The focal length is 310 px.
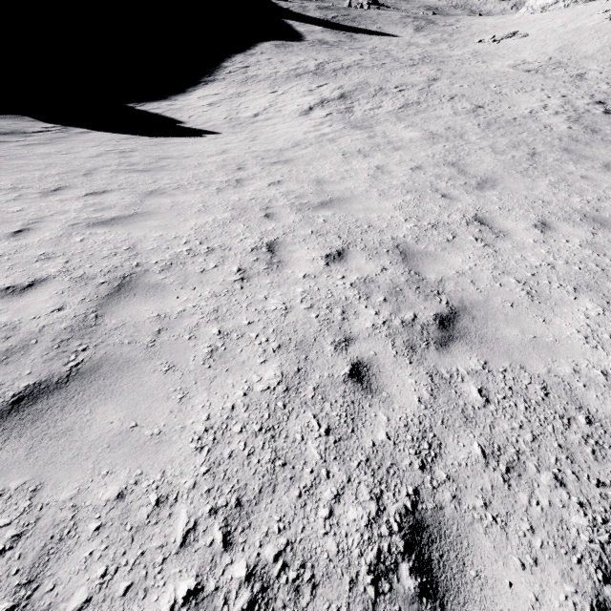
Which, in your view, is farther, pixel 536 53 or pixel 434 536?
pixel 536 53

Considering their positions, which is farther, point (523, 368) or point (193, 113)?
point (193, 113)

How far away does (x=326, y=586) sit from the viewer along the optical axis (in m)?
1.68

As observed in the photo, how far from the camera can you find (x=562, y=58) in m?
26.1

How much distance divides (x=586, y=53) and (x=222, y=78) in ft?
101

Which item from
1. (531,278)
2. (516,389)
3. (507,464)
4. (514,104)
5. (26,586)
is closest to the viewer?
(26,586)

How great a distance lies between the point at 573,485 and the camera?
7.18 ft

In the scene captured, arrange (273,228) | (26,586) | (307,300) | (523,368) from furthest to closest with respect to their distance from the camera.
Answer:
(273,228) → (307,300) → (523,368) → (26,586)

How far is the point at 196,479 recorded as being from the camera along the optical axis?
211 centimetres

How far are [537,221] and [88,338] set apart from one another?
7.51 m

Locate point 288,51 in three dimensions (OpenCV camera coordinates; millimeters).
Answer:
(-1765, -26884, 32281)

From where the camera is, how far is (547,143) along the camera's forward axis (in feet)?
34.1

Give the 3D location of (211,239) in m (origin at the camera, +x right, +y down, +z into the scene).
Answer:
(-1.59, -1.12, 5.16)

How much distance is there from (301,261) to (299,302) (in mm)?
1049

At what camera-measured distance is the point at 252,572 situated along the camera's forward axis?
1723mm

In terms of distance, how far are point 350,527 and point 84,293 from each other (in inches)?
149

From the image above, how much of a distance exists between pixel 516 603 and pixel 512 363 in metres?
2.03

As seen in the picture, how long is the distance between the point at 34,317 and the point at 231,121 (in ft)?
54.6

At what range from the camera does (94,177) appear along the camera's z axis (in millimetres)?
8102

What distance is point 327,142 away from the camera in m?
11.9

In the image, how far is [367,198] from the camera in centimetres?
709

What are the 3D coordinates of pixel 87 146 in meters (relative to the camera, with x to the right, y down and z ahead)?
(-8.04, -5.86, 11.27)

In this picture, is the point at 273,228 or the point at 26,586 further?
the point at 273,228
